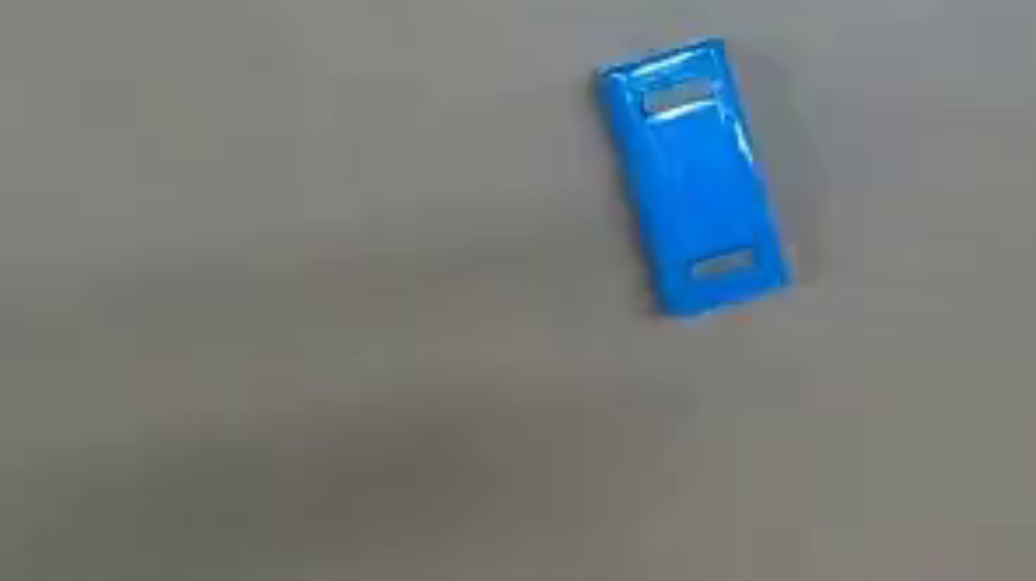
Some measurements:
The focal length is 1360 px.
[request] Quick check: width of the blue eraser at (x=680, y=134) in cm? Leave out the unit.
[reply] 5.3
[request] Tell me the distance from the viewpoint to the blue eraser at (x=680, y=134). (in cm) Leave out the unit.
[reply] 55.9
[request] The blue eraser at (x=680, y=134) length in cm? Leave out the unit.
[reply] 10.7
